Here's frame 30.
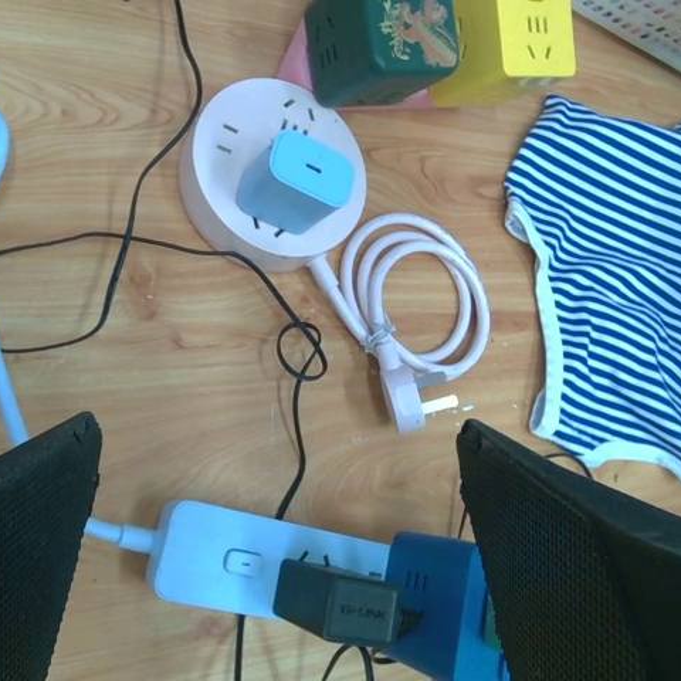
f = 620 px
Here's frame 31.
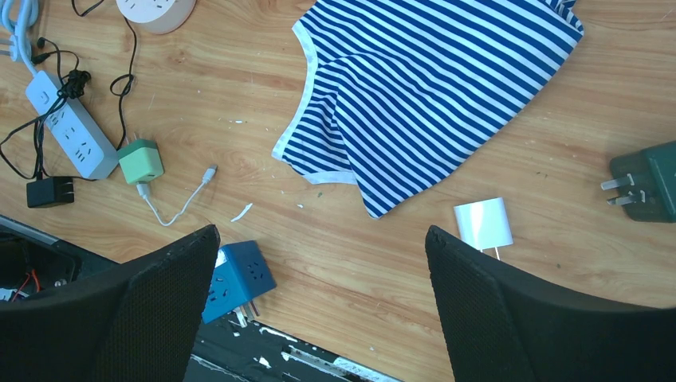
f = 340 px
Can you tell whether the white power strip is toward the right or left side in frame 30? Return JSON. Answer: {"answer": "left"}
